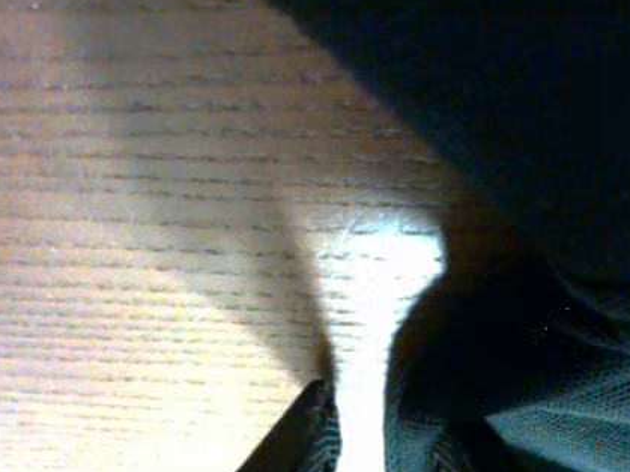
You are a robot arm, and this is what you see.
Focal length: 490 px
> Hey, which is nearer the camera, the surface at (525, 423) or the surface at (23, 50)?
surface at (23, 50)
> What distance separates the surface at (454, 317) from the camera? (Unit: inches) No need to be exact. Just the number.
3
> Find the real distance, not the image one, between the surface at (468, 468) and the surface at (408, 262). (Unit: inches) No need to be exact. Just the number.
1
> Find the distance between the surface at (525, 423) and the surface at (23, 50). (Unit: inches) No need to be exact. Just the number.
4
